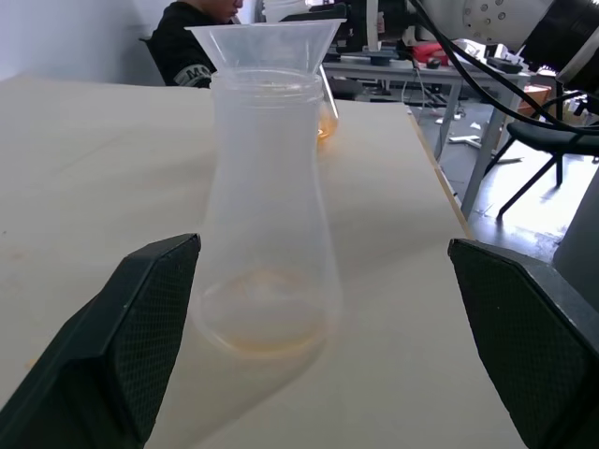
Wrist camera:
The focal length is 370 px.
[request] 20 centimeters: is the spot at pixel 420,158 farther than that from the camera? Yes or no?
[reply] yes
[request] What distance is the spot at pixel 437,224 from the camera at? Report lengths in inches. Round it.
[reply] Roughly 12 inches.
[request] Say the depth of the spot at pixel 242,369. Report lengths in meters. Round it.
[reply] Depth: 0.17 meters.
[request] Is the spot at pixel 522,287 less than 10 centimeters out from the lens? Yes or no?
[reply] yes
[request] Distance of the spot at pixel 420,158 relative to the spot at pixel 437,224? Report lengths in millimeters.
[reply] About 150 millimeters apart.
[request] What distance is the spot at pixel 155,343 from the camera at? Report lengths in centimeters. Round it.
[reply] The depth is 7 centimeters.
